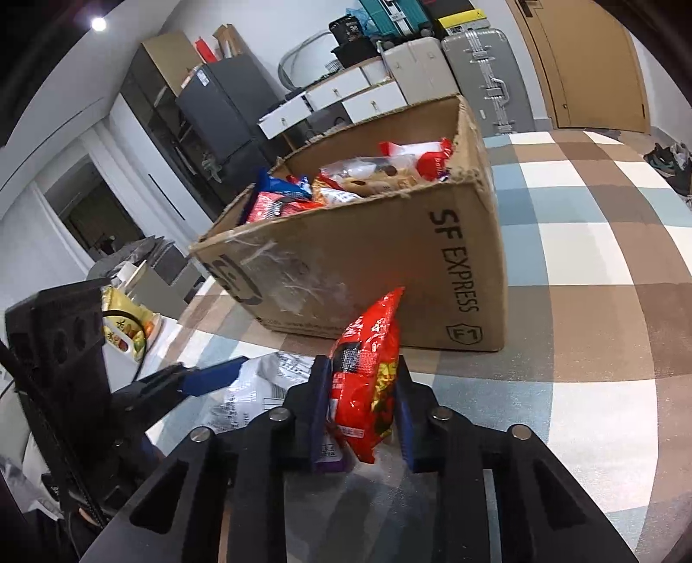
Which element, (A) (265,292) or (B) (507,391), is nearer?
(B) (507,391)

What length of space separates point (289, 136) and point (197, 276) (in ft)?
4.029

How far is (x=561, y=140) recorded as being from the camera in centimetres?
23.6

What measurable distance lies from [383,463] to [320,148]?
26.6cm

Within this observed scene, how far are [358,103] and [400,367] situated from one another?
5.452 feet

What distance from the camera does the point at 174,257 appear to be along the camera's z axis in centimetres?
150.3

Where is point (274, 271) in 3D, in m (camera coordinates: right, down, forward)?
(-0.046, -0.015, 0.141)

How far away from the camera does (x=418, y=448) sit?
68mm

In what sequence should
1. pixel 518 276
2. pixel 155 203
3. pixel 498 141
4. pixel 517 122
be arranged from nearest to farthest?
1. pixel 518 276
2. pixel 498 141
3. pixel 517 122
4. pixel 155 203

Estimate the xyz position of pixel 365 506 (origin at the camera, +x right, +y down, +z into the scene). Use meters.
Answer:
(0.003, 0.106, 0.107)

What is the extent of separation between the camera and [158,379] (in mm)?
143

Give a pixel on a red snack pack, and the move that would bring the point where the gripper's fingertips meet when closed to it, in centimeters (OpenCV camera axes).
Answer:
(368, 368), offset (0.3, -0.9, -2.6)

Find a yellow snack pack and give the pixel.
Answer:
(126, 329)

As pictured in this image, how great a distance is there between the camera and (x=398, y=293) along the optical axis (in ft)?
0.368

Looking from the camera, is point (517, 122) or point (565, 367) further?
point (517, 122)

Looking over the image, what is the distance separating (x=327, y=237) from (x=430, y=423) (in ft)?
0.254

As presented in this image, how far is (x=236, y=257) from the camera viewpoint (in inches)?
5.70

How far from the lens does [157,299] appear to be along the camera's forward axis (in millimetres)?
1055

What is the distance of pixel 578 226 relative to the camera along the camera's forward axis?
150 millimetres
